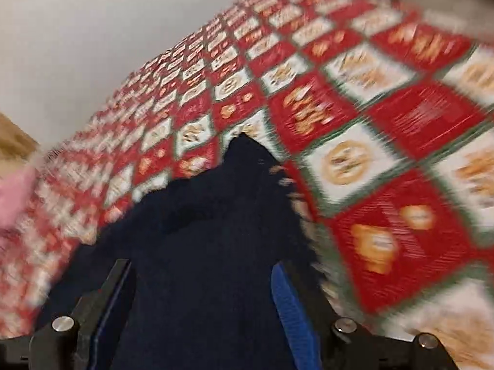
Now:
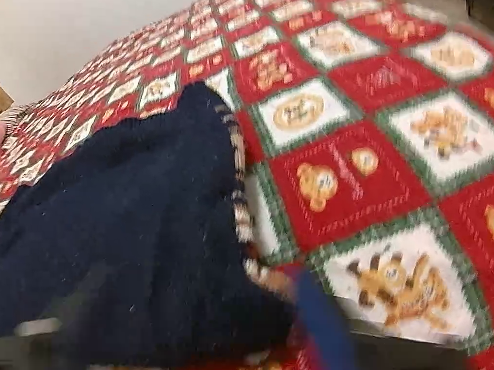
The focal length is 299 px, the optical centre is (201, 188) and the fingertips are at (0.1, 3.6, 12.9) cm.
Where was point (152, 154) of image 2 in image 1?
[213, 221]
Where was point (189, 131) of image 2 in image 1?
[244, 197]
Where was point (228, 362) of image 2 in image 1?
out of view
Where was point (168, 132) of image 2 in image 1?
[224, 198]
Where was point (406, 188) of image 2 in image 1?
[457, 243]
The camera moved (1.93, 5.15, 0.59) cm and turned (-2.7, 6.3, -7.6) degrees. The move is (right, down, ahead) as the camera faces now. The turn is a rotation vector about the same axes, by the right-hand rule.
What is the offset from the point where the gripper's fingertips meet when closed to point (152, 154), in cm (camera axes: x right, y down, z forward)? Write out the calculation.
Match in image 1: (213, 221)
Lens distortion: small
Corrected for the turn = (213, 221) rotated by (2.7, -6.3, 7.6) degrees = (177, 206)
Parallax in y = 206 − 154 = 52 px
Pixels from centre = 206 − 188 = 18 px
Depth = (focal length × move down − pixels from centre × move ahead) ÷ parallax = (299 × 5.15 − 18 × 0.59) ÷ 52 = (1539.85 − 10.62) ÷ 52 = 1529.23 ÷ 52 = 29.4 cm
Right of the camera = (x − centre x) × depth ÷ focal length = (152 − 201) × 29.4 ÷ 299 = -4.8 cm
Down from the camera = (y − centre y) × depth ÷ focal length = (154 − 188) × 29.4 ÷ 299 = -3.3 cm
From the fingertips = (right, down, depth) − fingertips = (-4.8, -3.3, 29.4) − (0.1, 3.6, 12.9) = (-4.9, -6.9, 16.5) cm
If I closed now, would that point be between the fingertips? no
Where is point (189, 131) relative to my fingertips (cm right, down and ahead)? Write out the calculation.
Match in image 1: (244, 197)
Lens distortion: small
Corrected for the turn = (244, 197) rotated by (2.7, -6.3, 7.6) degrees = (210, 186)
Parallax in y = 186 − 131 = 55 px
Pixels from centre = 186 − 188 = -2 px
Depth = (focal length × move down − pixels from centre × move ahead) ÷ parallax = (299 × 5.15 − (-2) × 0.59) ÷ 55 = (1539.85 − (-1.18)) ÷ 55 = 1541.03 ÷ 55 = 28.0 cm
Right of the camera = (x − centre x) × depth ÷ focal length = (189 − 201) × 28.0 ÷ 299 = -1.1 cm
Down from the camera = (y − centre y) × depth ÷ focal length = (131 − 188) × 28.0 ÷ 299 = -5.3 cm
From the fingertips = (right, down, depth) − fingertips = (-1.1, -5.3, 28.0) − (0.1, 3.6, 12.9) = (-1.2, -8.9, 15.1) cm
If I closed now, would that point be between the fingertips? no
